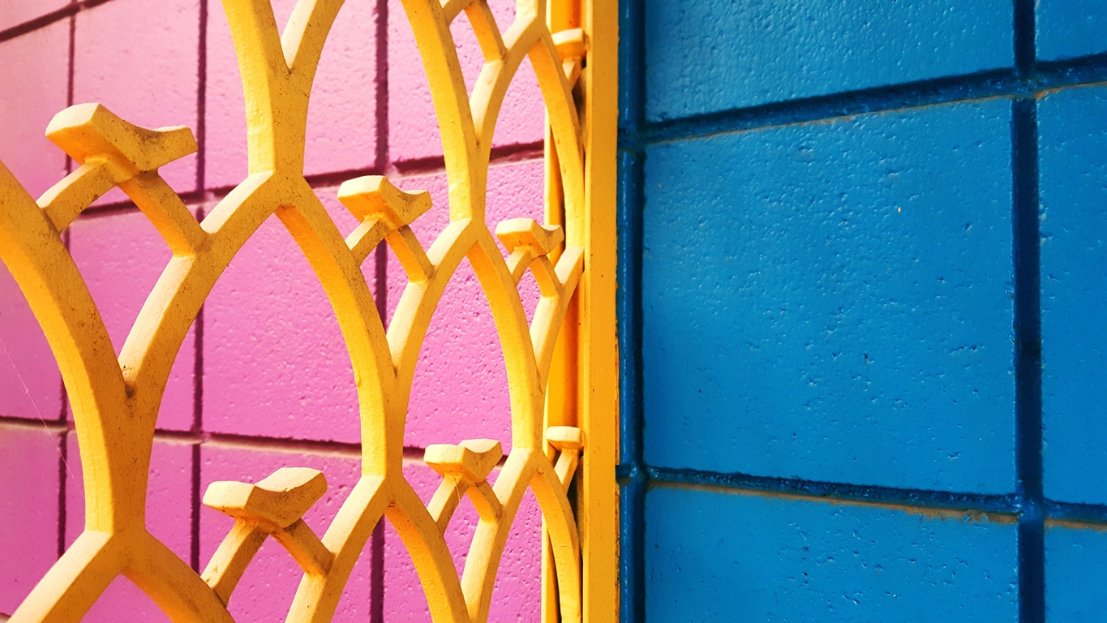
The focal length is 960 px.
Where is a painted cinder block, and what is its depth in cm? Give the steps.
Location: (834, 302)
Endpoints: (645, 388), (1007, 219)
Size in pixels = √((1007 − 645)² + (388 − 219)²) = 400 px
Real size ≈ 21.5 cm
Distance = focal length × real size ÷ size in pixels = 960 × 21.5 ÷ 400 = 51.6 cm
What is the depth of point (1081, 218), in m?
0.468
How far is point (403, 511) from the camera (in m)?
0.413
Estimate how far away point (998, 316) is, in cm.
48.1
